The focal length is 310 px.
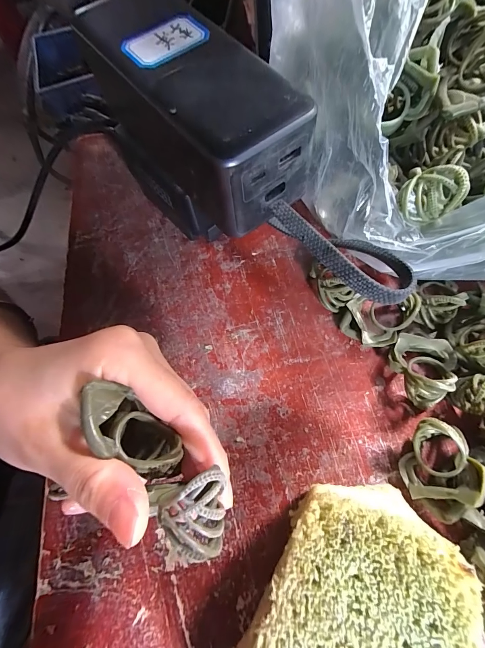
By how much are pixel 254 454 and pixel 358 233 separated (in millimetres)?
128

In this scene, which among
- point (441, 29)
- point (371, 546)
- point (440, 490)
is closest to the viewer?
point (371, 546)

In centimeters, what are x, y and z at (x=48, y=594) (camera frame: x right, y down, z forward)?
(-9.2, 12.9, 15.5)

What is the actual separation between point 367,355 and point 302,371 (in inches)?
1.60

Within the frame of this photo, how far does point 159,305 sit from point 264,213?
94 millimetres

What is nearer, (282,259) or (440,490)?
(440,490)

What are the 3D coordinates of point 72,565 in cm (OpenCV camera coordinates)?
(-8.3, 11.8, 15.9)

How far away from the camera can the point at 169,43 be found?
145 mm

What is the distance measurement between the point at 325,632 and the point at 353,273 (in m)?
0.134

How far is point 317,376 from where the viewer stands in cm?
18.1

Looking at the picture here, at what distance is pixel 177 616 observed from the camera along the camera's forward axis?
0.147m

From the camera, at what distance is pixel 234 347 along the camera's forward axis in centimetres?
19.3

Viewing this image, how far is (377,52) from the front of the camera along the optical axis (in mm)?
120

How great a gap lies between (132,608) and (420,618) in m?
0.126

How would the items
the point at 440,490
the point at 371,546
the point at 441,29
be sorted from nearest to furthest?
the point at 371,546, the point at 440,490, the point at 441,29

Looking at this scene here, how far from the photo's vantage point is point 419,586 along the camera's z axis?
109 mm

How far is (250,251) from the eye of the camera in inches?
8.57

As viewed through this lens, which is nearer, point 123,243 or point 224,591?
point 224,591

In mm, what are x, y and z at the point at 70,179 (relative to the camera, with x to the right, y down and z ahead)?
(-665, -565, 1263)

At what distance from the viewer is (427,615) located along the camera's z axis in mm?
105

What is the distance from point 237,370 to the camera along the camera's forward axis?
0.187m

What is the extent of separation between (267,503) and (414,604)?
0.072 meters

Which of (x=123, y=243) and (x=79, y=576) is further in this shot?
(x=123, y=243)
